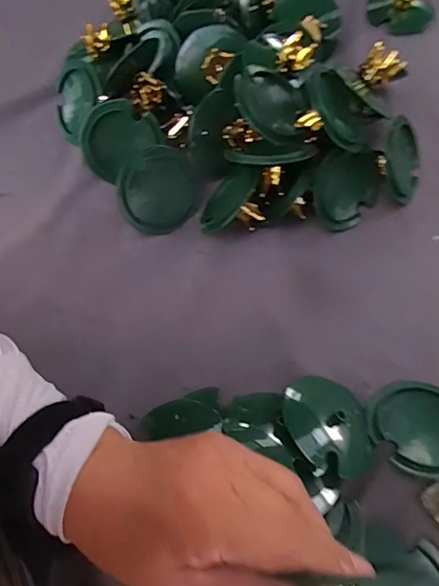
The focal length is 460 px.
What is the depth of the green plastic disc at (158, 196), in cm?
42.2
